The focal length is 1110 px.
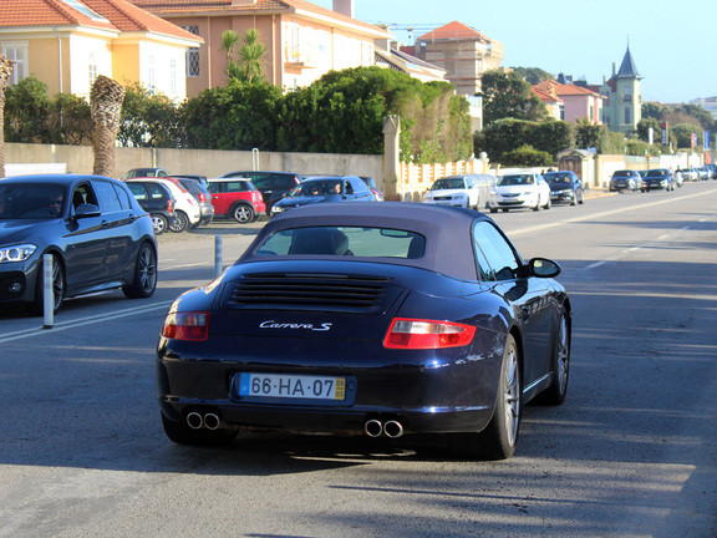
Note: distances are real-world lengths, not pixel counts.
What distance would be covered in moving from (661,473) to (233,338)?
2385mm

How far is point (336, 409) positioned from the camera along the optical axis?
538 centimetres

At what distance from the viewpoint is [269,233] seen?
6.62 meters

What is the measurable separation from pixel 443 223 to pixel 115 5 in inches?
2075

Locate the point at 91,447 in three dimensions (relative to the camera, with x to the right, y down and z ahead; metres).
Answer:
(-1.52, 1.02, 6.31)

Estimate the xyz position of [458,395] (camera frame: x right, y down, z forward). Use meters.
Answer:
(0.50, 0.63, 5.49)

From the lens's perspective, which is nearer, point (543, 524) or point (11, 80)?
point (543, 524)

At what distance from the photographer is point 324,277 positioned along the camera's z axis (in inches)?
226

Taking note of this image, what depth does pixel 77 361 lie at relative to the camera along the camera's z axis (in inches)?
366

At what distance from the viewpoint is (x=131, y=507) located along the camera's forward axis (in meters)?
5.14

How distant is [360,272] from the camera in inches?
227

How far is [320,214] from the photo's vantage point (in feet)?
21.6

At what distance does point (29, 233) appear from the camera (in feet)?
39.8

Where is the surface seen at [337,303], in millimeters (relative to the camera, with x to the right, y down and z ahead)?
(-103, 171, 5550)

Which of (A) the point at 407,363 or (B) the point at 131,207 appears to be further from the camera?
(B) the point at 131,207

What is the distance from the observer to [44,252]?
12.1m

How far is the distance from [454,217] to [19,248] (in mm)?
6845

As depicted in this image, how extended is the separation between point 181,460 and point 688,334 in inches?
268

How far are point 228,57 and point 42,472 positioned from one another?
191ft

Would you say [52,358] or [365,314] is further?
[52,358]

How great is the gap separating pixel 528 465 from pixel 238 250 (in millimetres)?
18092

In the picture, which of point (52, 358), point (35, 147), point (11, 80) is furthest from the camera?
point (11, 80)

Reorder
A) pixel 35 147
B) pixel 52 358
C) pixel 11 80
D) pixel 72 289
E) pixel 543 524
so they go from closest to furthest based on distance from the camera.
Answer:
pixel 543 524, pixel 52 358, pixel 72 289, pixel 35 147, pixel 11 80
